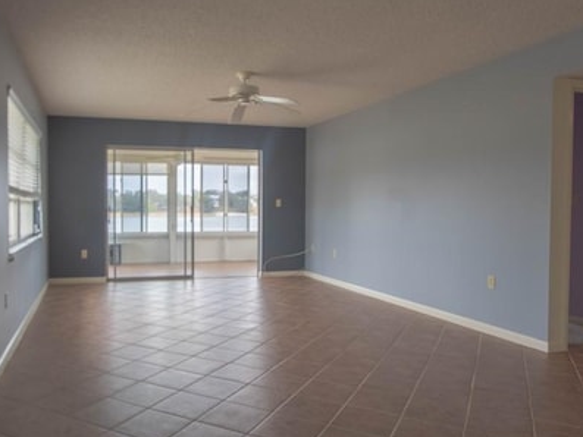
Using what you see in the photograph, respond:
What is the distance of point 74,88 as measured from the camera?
6.17m

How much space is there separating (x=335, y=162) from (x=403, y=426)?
18.3 ft

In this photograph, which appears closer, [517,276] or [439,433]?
[439,433]

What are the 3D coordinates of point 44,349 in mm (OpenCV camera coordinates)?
(-1909, 1019, 4316)

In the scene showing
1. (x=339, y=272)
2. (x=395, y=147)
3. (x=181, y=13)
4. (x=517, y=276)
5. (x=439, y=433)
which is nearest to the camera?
(x=439, y=433)

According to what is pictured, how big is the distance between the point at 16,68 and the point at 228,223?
7.01 metres

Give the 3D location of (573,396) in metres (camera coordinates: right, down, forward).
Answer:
(1.68, 1.06, 3.27)

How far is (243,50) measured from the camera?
458 cm

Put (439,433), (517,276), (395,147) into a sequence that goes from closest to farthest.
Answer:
(439,433), (517,276), (395,147)

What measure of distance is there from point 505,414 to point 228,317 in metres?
3.19

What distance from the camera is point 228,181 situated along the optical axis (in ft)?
37.5

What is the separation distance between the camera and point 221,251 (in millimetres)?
11344

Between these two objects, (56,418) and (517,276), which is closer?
(56,418)

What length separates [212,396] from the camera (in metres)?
3.24

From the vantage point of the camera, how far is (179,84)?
5864 millimetres

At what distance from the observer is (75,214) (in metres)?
8.17

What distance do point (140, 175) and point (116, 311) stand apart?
3.18 meters

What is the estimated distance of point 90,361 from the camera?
3979 mm

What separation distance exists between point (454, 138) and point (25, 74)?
409 cm

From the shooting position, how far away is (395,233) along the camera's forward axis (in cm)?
644

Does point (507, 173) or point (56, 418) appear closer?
point (56, 418)

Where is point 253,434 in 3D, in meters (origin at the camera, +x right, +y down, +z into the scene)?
(-0.19, 1.06, 2.71)

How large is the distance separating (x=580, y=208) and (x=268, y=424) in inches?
164
